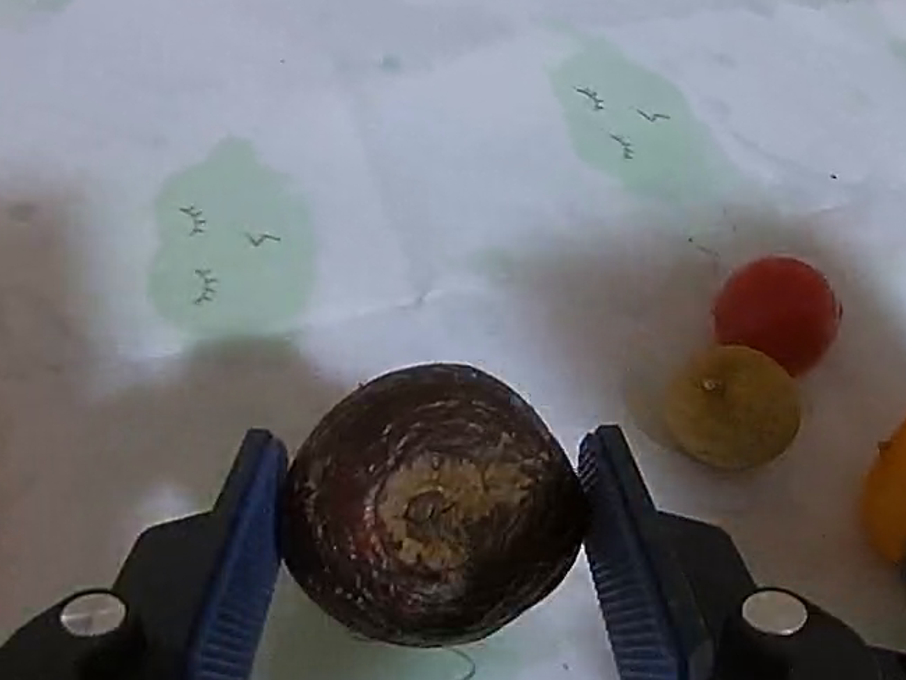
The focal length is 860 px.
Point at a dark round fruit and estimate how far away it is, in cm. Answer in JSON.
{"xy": [430, 516], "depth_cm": 10.6}
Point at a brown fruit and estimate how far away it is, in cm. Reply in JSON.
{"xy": [732, 403], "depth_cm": 16.4}
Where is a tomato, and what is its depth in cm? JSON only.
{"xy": [778, 301], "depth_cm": 18.0}
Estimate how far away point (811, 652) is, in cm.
6.7
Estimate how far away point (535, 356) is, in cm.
19.3
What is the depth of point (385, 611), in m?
0.10
